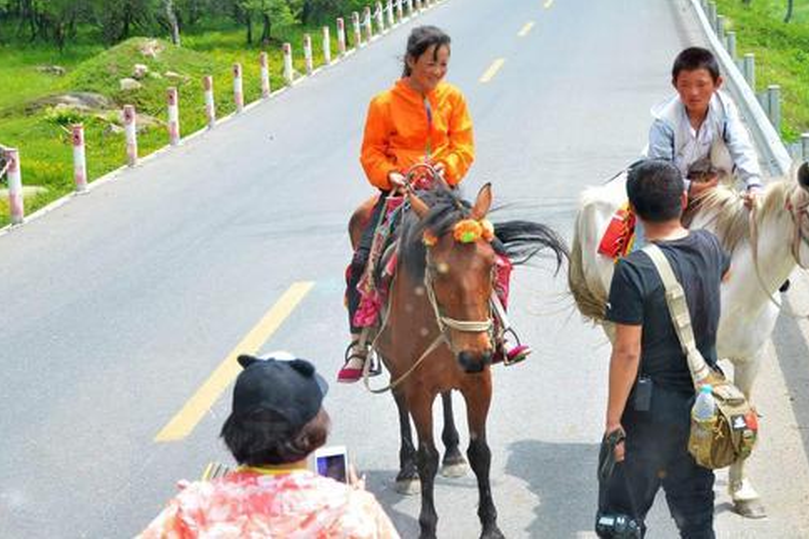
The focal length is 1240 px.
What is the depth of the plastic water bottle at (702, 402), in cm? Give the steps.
Opposite edges: (710, 384), (701, 420)
True span ≈ 14.7 cm
Apparent span = √((710 - 701)² + (420 - 384)²) = 37 px
Distance from the camera = focal length · true span / apparent span = 1240 · 14.7 / 37 = 492.6 cm
